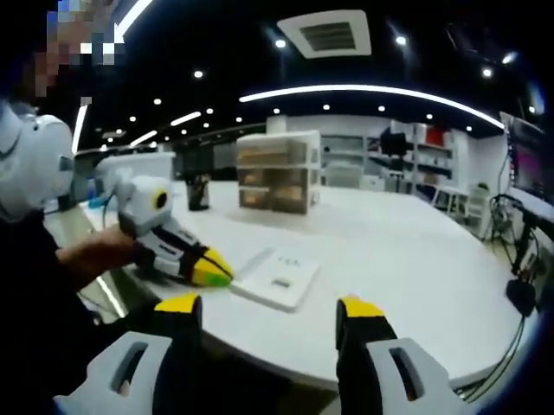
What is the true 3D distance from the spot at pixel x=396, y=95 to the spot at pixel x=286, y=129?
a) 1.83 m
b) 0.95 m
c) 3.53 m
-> c
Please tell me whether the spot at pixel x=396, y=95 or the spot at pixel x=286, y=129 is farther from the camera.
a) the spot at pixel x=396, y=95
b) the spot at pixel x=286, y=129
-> b
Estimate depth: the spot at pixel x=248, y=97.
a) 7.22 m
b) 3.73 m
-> b
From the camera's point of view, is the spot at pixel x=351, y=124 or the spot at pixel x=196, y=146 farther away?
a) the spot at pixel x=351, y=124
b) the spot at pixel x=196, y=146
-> b
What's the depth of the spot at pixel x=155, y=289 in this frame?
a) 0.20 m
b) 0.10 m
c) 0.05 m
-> a
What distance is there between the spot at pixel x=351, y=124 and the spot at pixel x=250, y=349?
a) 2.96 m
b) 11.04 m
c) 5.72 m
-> c
